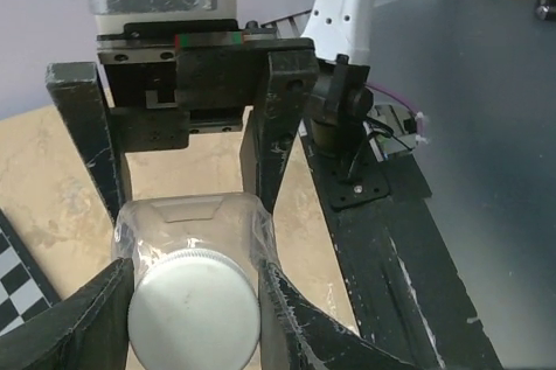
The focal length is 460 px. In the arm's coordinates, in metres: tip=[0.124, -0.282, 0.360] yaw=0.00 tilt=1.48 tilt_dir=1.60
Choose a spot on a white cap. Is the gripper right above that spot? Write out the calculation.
White cap: pixel (193, 323)
Spot straight below the gripper: (194, 273)
Gap right in the picture ~ 0.002 m
Gap up in the picture ~ -0.019 m
Picture right, in the arm's axes = (cos(yaw), sin(yaw)) = (cos(0.00), sin(0.00)) = (1.000, 0.000)
Picture up, in the arm's axes = (-sin(yaw), cos(yaw)) = (0.000, 1.000)
Move = gap right * picture right + gap up * picture up = 0.002 * (1.000, 0.000) + (-0.019) * (0.000, 1.000) = (0.002, -0.019) m
Target = tip + move = (0.124, -0.282) + (0.002, -0.019) = (0.126, -0.301) m
Length of the move = sqrt(0.002**2 + (-0.019)**2) = 0.019 m
Lined up (within 0.02 m)? 0.019 < 0.02, so yes
